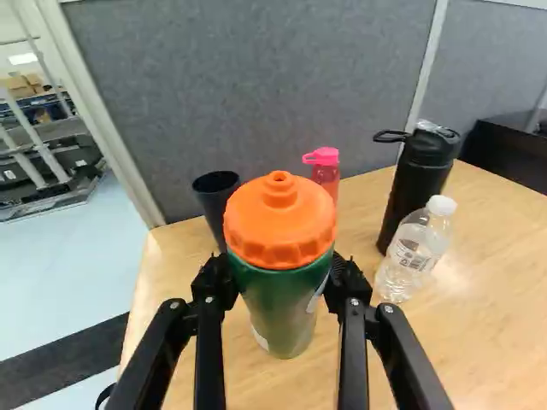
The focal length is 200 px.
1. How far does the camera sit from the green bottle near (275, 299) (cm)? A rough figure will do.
approx. 12 centimeters
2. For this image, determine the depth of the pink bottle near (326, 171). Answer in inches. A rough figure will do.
approx. 18 inches
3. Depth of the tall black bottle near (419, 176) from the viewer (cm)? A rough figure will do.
approx. 31 centimeters
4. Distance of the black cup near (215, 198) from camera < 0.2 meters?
no
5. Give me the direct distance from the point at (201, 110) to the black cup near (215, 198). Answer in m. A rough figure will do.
approx. 0.25 meters
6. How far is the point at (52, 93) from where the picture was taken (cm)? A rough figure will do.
approx. 309 centimeters
